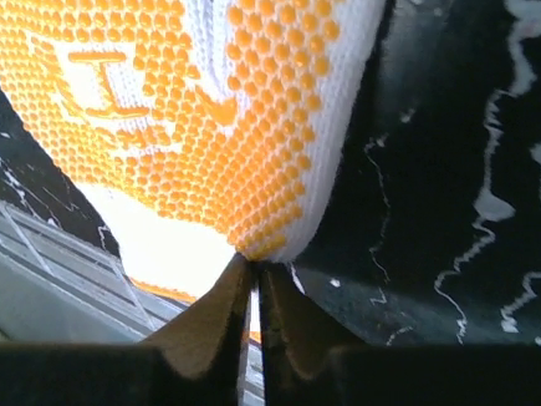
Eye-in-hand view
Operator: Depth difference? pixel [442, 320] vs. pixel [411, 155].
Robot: Roughly 3.3cm
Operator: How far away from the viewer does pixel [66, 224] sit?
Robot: Roughly 24.1cm
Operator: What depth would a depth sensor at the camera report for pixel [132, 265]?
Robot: Roughly 18.7cm
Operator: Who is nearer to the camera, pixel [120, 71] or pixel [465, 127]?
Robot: Pixel [465, 127]
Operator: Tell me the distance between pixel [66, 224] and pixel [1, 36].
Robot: Roughly 12.7cm
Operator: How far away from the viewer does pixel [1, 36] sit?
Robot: Roughly 13.1cm
